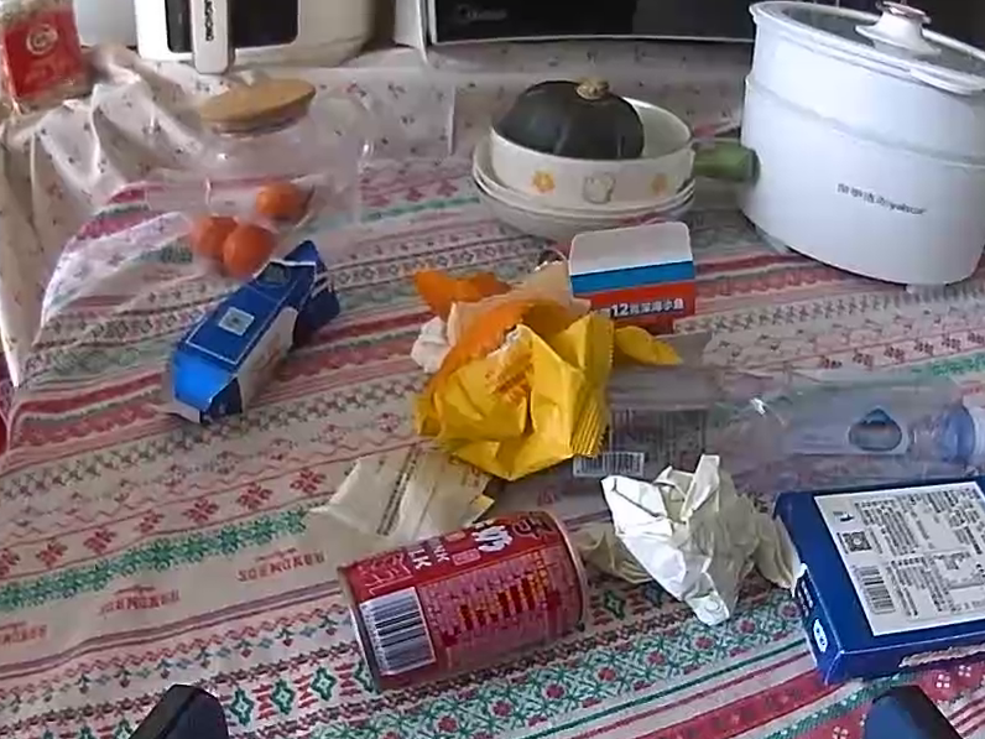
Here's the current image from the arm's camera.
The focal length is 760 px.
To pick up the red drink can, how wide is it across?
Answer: 4.9 cm.
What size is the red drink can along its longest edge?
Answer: 8.3 cm.
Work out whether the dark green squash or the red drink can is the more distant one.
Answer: The dark green squash.
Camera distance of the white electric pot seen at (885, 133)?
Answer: 43.1 cm.
